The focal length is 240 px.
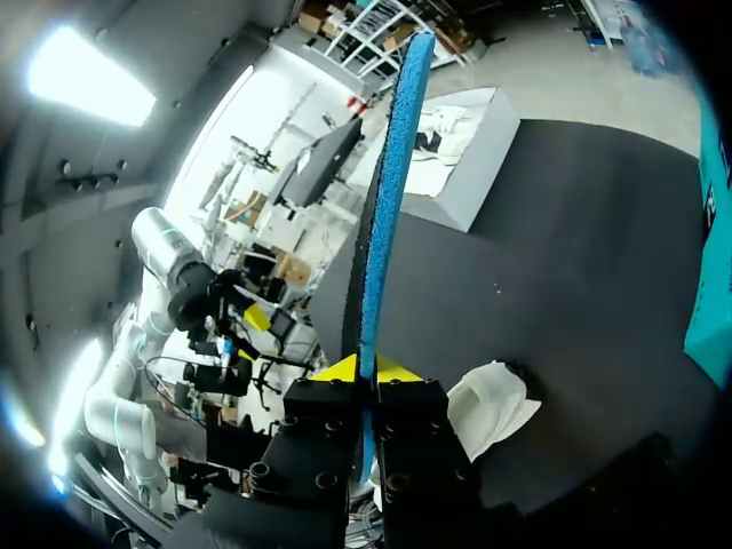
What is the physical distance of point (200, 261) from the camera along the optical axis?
1.184ft

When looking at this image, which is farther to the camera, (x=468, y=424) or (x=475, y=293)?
(x=475, y=293)

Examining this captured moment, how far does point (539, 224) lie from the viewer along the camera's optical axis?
0.286 meters

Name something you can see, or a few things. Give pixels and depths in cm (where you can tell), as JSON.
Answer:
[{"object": "shoe", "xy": [492, 413]}, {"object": "insole", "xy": [383, 217], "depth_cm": 7.0}]

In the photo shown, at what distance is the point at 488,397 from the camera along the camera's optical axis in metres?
0.165

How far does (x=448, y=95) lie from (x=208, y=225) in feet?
4.356

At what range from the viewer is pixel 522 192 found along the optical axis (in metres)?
0.325

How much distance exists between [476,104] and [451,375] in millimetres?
524

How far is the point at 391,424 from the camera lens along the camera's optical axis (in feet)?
0.228

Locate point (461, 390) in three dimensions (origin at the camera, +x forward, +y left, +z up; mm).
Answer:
(219, -98, -127)

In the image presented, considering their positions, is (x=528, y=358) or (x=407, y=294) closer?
(x=528, y=358)

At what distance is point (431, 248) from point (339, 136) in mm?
1420

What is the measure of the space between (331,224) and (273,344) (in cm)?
165.1

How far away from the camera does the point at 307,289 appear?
2.416 meters

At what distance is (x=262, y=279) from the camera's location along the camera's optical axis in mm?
4043

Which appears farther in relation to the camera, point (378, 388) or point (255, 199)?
point (255, 199)

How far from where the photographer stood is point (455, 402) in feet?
0.744

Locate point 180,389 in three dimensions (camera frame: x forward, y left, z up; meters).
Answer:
(3.231, 3.681, -2.349)
